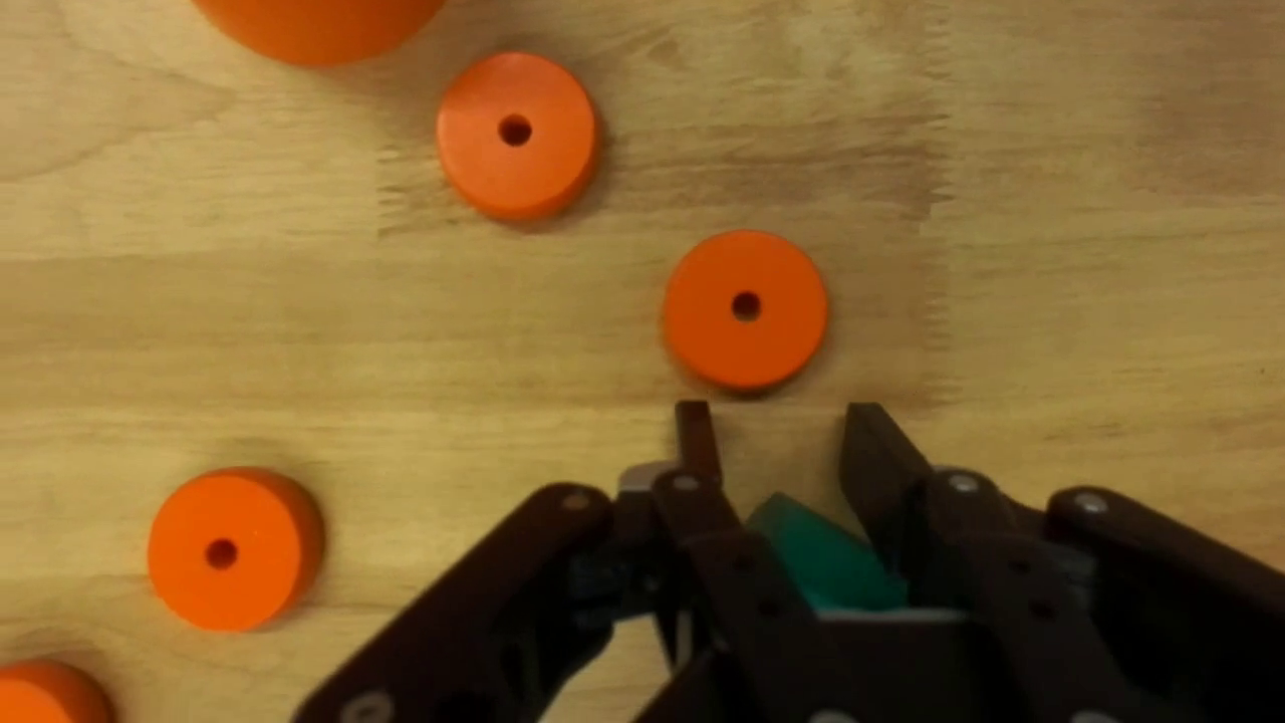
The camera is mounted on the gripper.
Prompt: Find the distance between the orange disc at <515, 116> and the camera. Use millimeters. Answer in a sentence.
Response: Looking through the camera, the orange disc at <515, 116> is about 166 millimeters away.

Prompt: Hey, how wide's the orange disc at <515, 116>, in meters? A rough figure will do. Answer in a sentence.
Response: The orange disc at <515, 116> is roughly 0.04 meters across.

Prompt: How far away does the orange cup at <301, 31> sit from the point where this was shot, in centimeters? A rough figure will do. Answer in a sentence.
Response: Along the camera's viewing axis, the orange cup at <301, 31> is 16 centimeters out.

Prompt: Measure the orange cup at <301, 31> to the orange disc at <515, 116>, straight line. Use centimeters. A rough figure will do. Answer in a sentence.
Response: The orange disc at <515, 116> lies at a distance from the orange cup at <301, 31> of about 5 centimeters.

